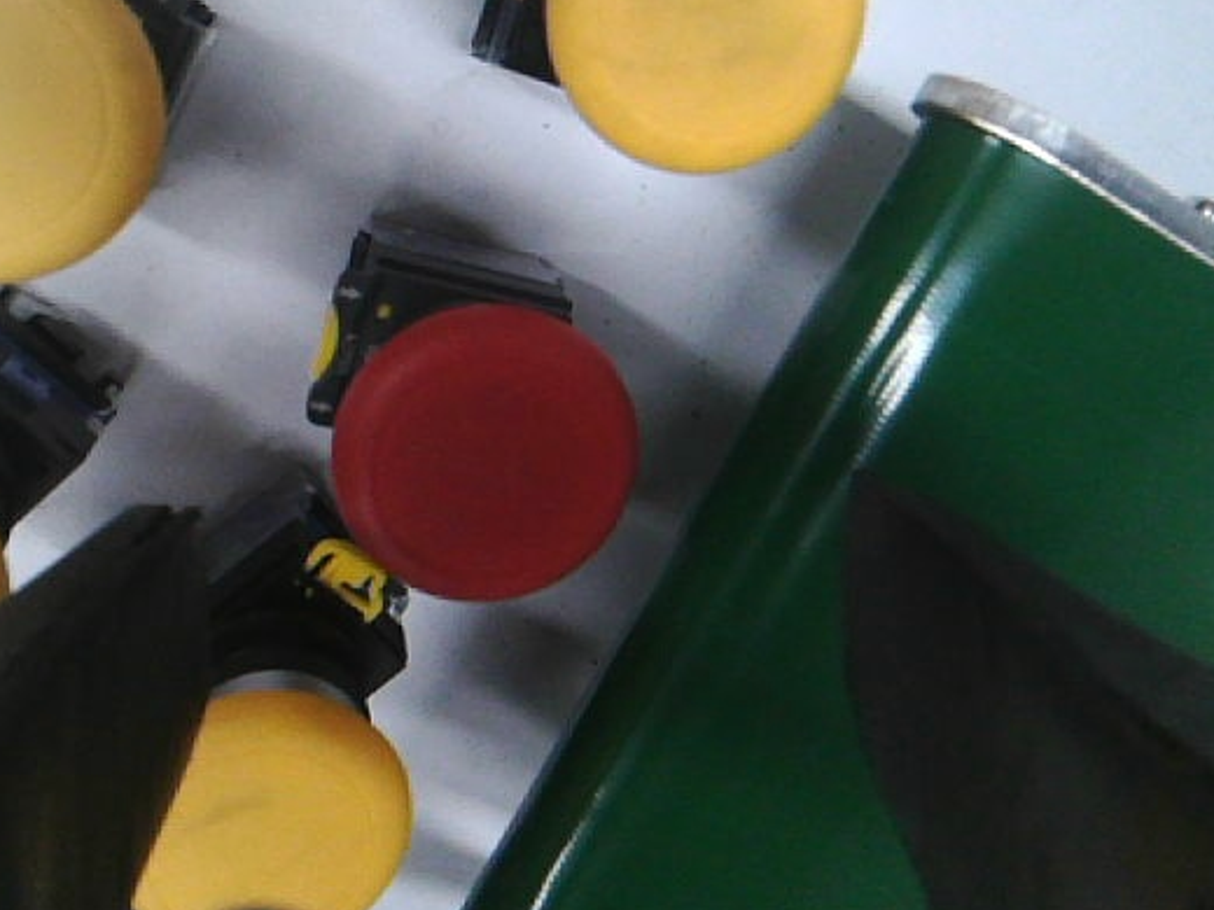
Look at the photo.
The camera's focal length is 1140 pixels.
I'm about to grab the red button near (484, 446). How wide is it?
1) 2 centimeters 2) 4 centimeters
2
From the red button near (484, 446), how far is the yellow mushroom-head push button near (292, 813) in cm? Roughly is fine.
5 centimeters
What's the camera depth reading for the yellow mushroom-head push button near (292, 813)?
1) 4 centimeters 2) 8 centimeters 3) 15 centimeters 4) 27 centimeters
3
